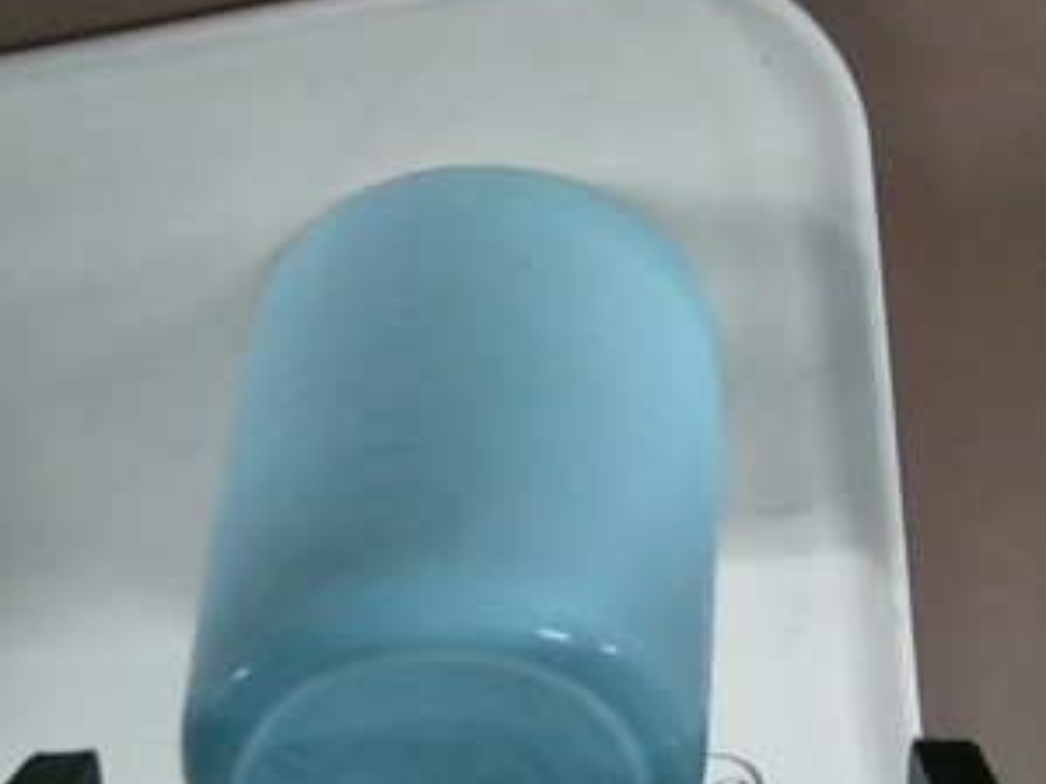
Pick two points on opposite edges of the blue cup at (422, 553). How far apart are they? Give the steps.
True size ≈ 5.9 cm
Edge pixels: (219, 525), (711, 595)
Size in pixels = √((711 - 219)² + (595 - 525)²) = 497 px
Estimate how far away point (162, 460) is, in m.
0.226
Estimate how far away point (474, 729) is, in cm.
13.7
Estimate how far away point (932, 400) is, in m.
0.230
